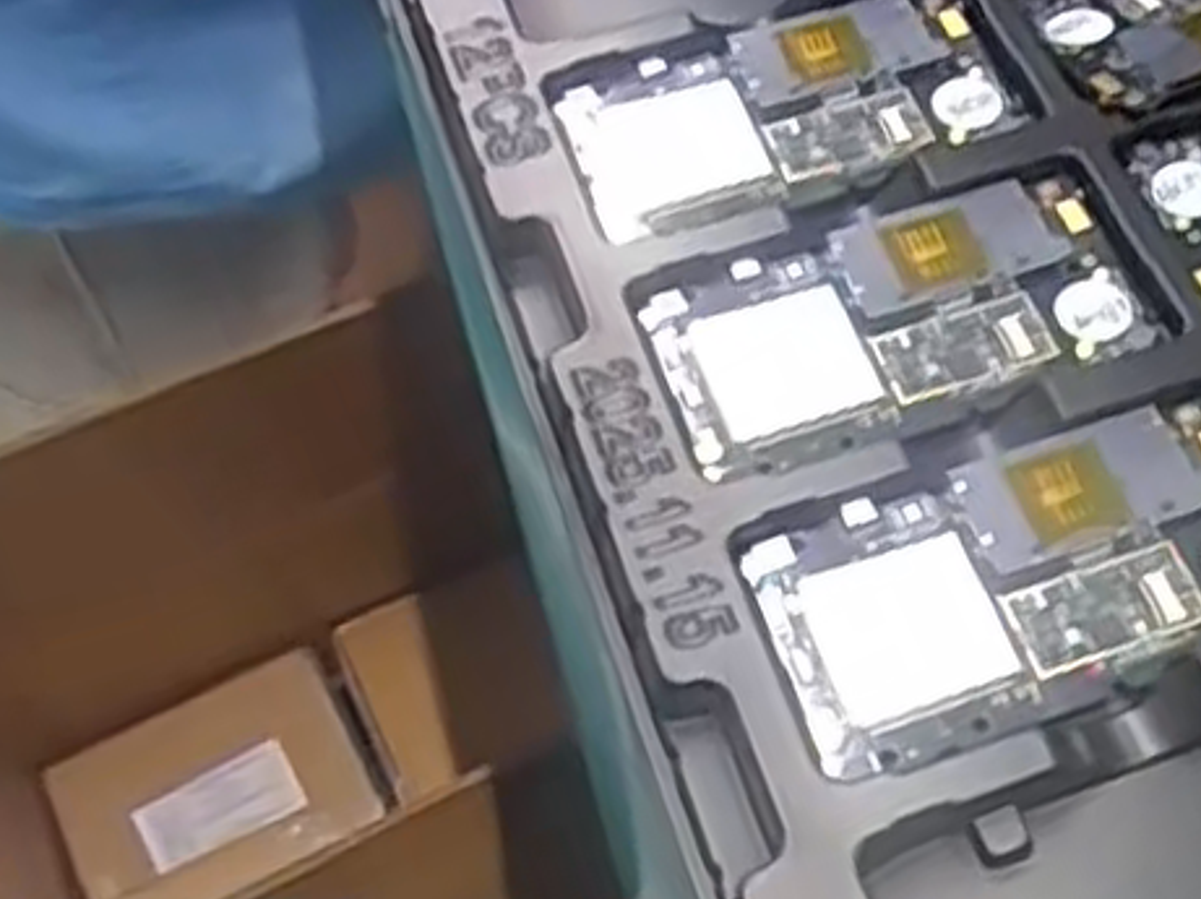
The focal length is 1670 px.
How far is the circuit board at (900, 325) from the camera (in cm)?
44.0
